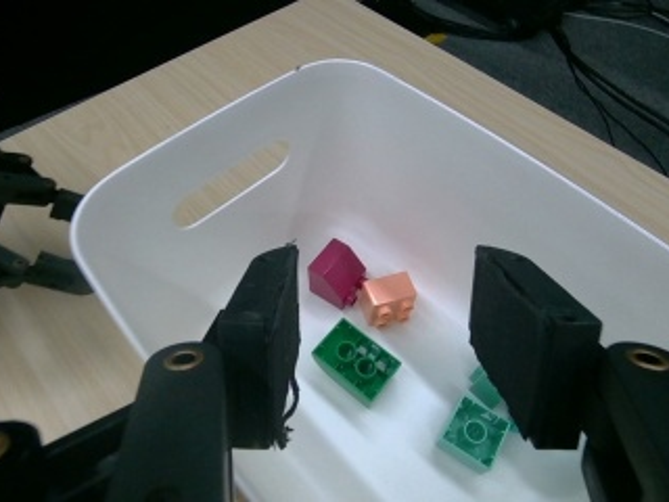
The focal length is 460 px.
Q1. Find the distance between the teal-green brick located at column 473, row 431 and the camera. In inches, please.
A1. ~10.7 inches

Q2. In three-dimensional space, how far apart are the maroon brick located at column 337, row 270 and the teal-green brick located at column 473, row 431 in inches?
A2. ~5.2 inches

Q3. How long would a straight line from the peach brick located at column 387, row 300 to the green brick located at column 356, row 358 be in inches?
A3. ~1.7 inches

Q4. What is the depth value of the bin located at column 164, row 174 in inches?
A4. ~9.0 inches

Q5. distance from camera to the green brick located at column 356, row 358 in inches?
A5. ~11.2 inches

